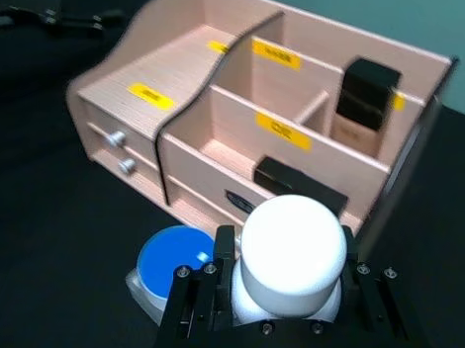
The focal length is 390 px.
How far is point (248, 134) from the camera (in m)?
0.329
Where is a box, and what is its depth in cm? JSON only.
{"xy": [221, 80], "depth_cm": 33.6}
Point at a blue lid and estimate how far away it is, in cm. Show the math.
Location: (174, 246)
Edges: (141, 281), (202, 231)
Size in the image = √((202 − 141)² + (281 − 231)²) = 79 px
True size ≈ 5.0 cm
Distance = focal length × true size ÷ size in the image = 390 × 5.0 ÷ 79 = 24.7 cm
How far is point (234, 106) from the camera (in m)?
0.320
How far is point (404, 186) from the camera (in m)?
0.369
